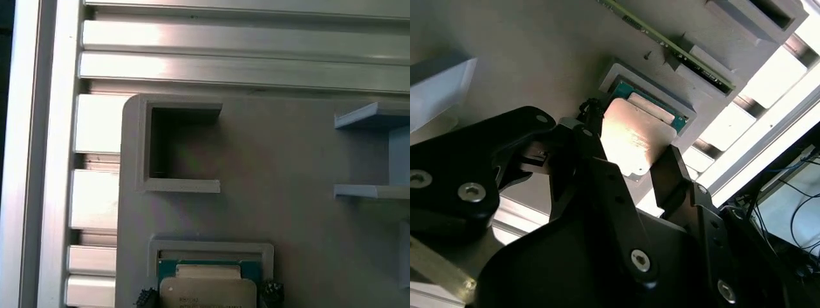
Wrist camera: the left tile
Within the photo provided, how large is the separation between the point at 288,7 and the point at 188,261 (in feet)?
0.46

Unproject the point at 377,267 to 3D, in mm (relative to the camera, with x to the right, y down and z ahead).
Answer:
(86, 57, 175)

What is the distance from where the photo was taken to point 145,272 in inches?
6.65

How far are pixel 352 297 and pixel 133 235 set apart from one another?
11.4 centimetres

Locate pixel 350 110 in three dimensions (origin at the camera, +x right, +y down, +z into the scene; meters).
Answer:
(0.074, -0.022, 0.179)

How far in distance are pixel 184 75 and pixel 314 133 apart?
73 mm

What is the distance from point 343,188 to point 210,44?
0.325ft

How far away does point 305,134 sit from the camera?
0.18 m

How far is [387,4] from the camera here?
0.19 metres

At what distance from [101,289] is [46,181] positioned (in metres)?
0.06

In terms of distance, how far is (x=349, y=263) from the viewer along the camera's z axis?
0.17 m

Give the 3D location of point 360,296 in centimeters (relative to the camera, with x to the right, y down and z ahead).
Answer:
(7.8, 7.1, 17.4)

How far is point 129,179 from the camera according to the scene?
0.568 ft

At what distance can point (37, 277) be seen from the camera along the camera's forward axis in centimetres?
17.7

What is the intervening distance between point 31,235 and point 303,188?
0.470 feet

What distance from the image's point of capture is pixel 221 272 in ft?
0.50

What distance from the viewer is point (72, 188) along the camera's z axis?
0.18 metres

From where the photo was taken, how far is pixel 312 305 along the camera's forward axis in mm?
172
